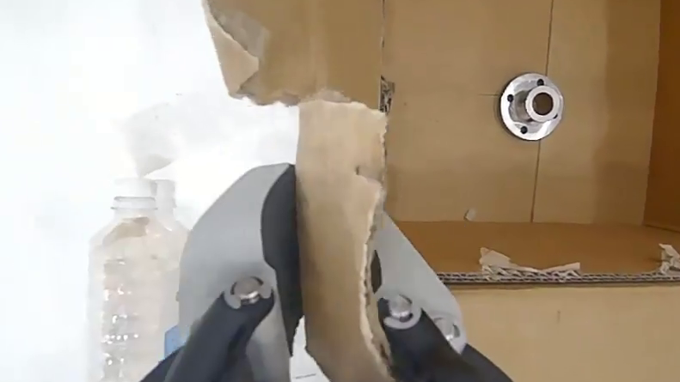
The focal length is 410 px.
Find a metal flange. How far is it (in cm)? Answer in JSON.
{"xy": [529, 103], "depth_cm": 33.5}
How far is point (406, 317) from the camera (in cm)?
8.8
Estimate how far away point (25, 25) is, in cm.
28.8
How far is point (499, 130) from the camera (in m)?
0.352
